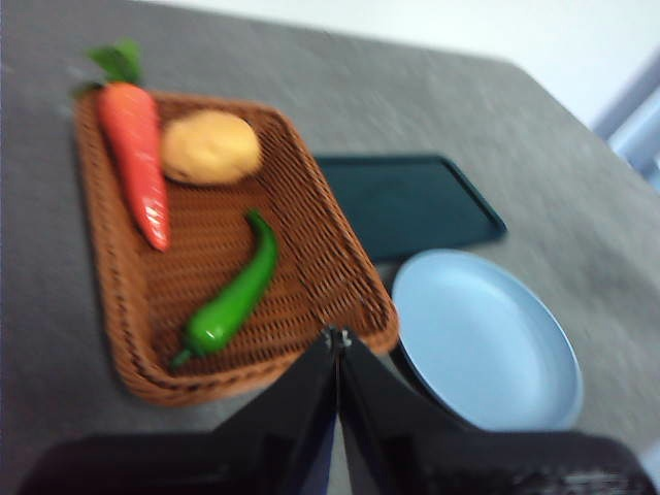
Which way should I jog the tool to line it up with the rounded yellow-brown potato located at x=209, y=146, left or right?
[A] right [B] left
B
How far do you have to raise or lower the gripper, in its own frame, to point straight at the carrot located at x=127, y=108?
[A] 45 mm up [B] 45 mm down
A
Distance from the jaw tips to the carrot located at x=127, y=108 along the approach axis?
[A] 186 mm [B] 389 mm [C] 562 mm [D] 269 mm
D
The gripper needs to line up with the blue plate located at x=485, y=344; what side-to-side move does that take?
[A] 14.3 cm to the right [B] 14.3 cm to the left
A
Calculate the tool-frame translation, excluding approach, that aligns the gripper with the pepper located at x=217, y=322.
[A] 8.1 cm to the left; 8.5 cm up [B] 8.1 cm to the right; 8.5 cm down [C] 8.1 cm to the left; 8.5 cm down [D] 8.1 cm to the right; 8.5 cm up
C
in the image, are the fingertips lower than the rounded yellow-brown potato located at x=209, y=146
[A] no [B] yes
B
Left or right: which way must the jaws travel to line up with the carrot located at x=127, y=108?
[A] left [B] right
A
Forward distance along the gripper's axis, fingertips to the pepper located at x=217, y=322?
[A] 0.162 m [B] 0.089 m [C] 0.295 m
A
